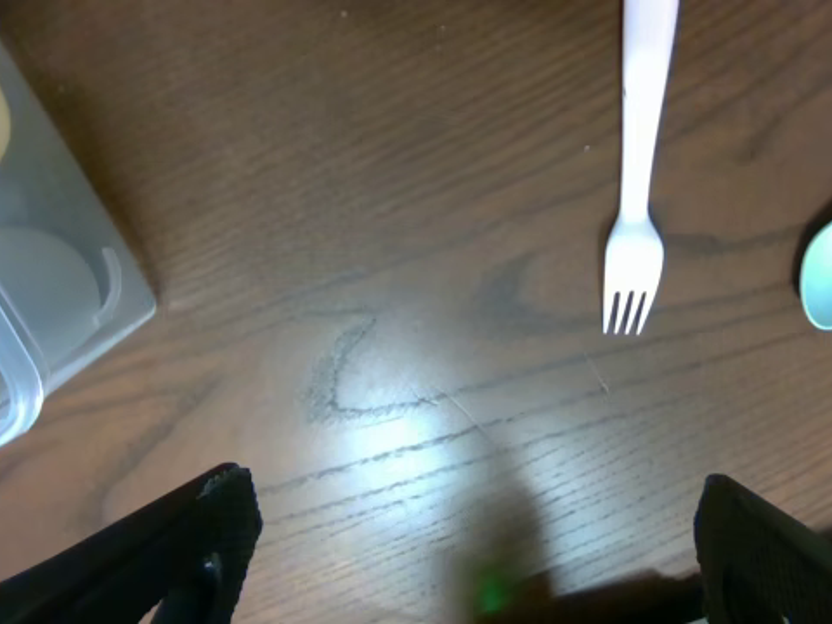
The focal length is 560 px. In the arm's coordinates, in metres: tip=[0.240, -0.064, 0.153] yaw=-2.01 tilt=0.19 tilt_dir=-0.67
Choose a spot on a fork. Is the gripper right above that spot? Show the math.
Fork: at (633, 252)
Spot straight below the gripper: (453, 299)
Offset right in the picture: about 0.078 m
Offset up in the picture: about 0.023 m
Picture right, in the arm's axes = (cos(yaw), sin(yaw)) = (cos(-2.01), sin(-2.01)) = (-0.425, -0.905)
Picture up, in the arm's axes = (-sin(yaw), cos(yaw)) = (0.905, -0.425)
Move = offset right * picture right + offset up * picture up = 0.078 * (-0.425, -0.905) + 0.023 * (0.905, -0.425) = (-0.012, -0.080) m
Target = tip + move = (0.240, -0.064) + (-0.012, -0.080) = (0.228, -0.144) m
Distance to move = sqrt((-0.012)^2 + (-0.080)^2) = 0.081 m
Lined up (within 0.02 m)? 0.081 >= 0.02, so no
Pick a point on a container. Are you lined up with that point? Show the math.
Container: at (35, 295)
Spot straight below the gripper: (453, 299)
Offset right in the picture: about -0.141 m
Offset up in the picture: about 0.016 m
Picture right, in the arm's axes = (cos(yaw), sin(yaw)) = (cos(-2.01), sin(-2.01)) = (-0.425, -0.905)
Picture up, in the arm's axes = (-sin(yaw), cos(yaw)) = (0.905, -0.425)
Move = offset right * picture right + offset up * picture up = -0.141 * (-0.425, -0.905) + 0.016 * (0.905, -0.425) = (0.074, 0.121) m
Target = tip + move = (0.240, -0.064) + (0.074, 0.121) = (0.314, 0.057) m
Distance to move = sqrt(0.074^2 + 0.121^2) = 0.142 m
Lined up (within 0.02 m)? 0.142 >= 0.02, so no
